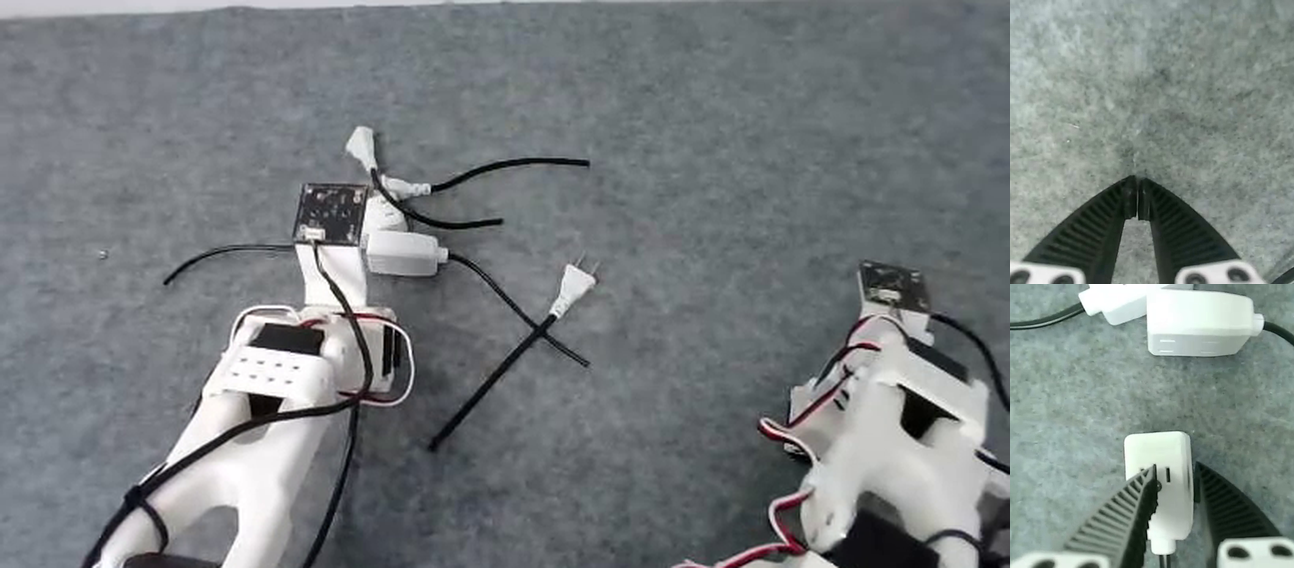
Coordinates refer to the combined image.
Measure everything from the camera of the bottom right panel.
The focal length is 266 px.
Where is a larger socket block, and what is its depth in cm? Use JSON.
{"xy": [1199, 323], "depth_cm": 11.9}
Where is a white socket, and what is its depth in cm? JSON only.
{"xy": [1158, 453], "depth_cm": 12.2}
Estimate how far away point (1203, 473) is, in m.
0.12
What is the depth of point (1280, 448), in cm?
14.9
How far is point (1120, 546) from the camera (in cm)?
7.8
